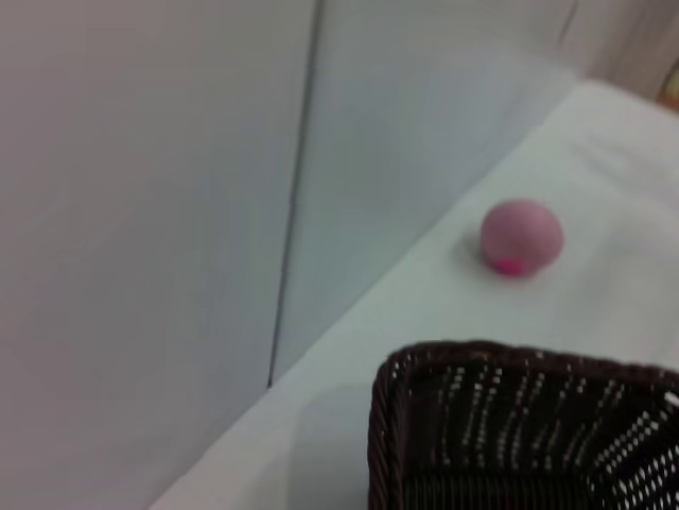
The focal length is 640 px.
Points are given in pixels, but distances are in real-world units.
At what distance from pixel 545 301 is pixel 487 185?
0.171 m

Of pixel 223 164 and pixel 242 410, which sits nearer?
pixel 223 164

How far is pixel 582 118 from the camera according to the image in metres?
0.855

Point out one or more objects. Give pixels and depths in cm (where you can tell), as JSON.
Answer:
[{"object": "basket", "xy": [479, 350]}, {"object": "peach", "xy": [519, 239], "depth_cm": 58.9}]

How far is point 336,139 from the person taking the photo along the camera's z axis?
36.5 centimetres

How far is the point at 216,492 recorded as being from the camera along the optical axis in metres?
0.441

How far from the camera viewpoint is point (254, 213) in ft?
1.096

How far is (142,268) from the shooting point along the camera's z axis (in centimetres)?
28.2

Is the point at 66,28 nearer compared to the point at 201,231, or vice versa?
the point at 66,28

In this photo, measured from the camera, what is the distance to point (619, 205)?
728 mm

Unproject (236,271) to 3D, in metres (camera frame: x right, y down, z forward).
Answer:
(-0.053, 0.008, 0.355)

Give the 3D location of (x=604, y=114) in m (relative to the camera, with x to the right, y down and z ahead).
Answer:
(0.362, -0.191, 0.870)

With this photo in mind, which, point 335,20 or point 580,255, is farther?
point 580,255

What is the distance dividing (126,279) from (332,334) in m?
0.288

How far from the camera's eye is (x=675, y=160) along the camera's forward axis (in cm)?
81.3

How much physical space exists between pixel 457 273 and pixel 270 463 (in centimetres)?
26.2

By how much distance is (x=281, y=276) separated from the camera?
408 mm

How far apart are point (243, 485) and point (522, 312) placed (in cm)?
29.4
